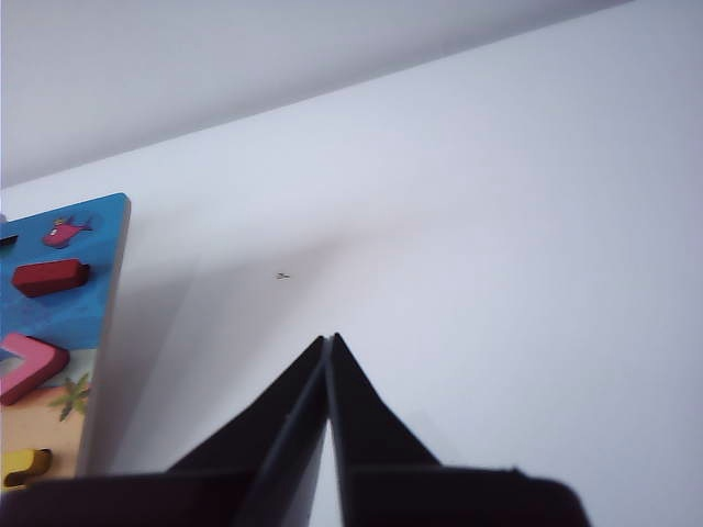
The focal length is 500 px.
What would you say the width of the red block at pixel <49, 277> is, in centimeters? 1.6 cm
